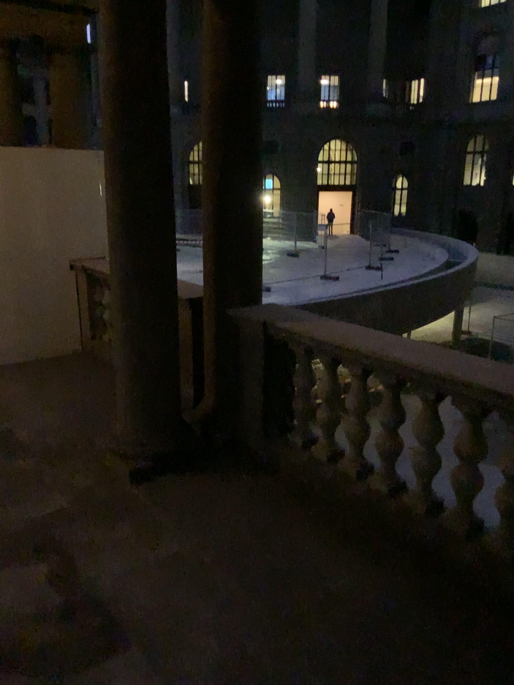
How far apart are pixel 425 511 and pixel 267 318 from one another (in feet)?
4.59

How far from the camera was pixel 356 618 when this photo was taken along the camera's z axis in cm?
240

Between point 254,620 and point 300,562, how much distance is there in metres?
0.45

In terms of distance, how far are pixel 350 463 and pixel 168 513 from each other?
3.44 feet

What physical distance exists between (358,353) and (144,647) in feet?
5.37

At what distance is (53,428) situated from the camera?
4.21 meters

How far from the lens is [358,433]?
308 cm

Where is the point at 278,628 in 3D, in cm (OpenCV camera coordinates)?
(9, 121, 235)

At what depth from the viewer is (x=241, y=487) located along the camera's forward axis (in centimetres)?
344

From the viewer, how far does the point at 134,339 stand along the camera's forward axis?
3436 mm

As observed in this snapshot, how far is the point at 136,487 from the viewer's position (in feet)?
11.3

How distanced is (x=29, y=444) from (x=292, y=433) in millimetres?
1872

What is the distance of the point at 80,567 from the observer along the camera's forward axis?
2.71m

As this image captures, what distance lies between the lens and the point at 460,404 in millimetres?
2512

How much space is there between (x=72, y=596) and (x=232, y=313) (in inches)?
76.1

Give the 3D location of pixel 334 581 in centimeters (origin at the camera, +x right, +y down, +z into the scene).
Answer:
(36, 114, 263)

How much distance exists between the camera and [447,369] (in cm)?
248

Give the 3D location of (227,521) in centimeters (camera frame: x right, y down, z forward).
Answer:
(-15, 102, 309)
